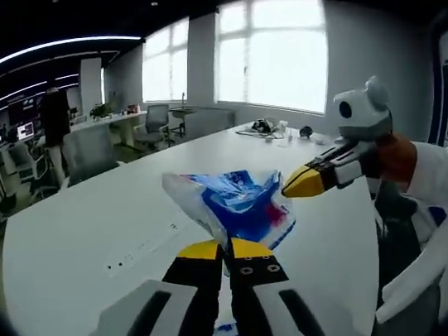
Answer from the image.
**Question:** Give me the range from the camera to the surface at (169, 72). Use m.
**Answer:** 3.15 m

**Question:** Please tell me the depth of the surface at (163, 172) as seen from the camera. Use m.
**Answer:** 0.79 m

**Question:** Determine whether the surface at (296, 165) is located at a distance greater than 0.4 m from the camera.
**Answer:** yes

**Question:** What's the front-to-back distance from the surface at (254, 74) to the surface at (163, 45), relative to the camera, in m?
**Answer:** 0.77 m

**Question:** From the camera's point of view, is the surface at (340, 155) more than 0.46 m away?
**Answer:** no

